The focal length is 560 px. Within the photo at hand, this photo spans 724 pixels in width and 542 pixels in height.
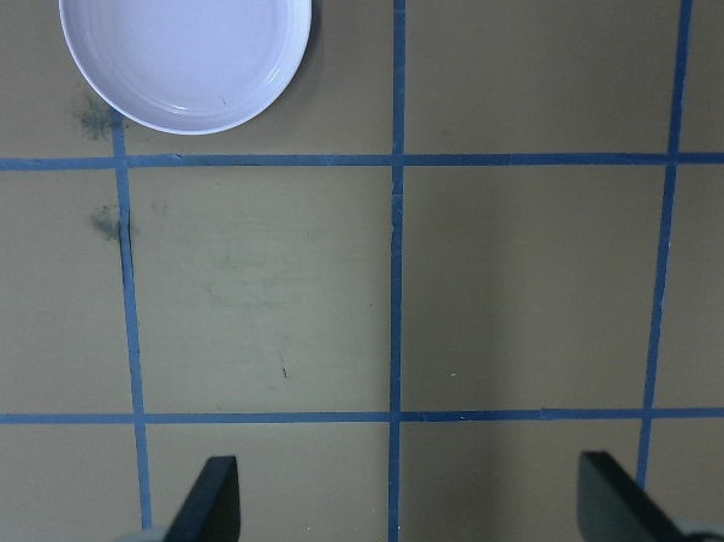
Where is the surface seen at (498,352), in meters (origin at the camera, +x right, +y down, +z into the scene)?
(0.127, 0.076, 0.520)

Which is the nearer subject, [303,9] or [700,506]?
[303,9]

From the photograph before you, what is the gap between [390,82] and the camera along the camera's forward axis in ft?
1.550

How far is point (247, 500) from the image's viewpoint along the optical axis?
0.548 metres

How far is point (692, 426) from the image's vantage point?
53.7cm

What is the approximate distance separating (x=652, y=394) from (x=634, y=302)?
95 millimetres

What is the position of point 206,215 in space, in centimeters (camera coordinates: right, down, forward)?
(-13.8, -4.9, 49.3)

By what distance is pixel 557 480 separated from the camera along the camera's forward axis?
54.6 centimetres

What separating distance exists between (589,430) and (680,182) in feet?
0.806

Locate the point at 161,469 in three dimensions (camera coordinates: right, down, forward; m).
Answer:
(-0.194, 0.192, 0.541)

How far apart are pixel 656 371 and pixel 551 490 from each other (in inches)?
6.04

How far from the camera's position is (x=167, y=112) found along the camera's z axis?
0.463m

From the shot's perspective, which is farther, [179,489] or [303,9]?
[179,489]

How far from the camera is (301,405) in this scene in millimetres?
529

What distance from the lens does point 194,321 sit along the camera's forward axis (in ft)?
1.681

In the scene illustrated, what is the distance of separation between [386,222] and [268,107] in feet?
0.468

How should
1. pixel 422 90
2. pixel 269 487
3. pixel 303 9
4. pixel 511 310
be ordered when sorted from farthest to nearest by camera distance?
pixel 269 487 > pixel 511 310 > pixel 422 90 > pixel 303 9

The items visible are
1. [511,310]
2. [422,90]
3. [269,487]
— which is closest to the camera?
[422,90]

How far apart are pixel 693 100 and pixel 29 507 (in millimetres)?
727

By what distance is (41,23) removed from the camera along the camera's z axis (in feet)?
1.513

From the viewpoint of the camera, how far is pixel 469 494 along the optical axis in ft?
1.798

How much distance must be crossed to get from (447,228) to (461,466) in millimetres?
233

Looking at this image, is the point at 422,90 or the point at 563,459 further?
the point at 563,459
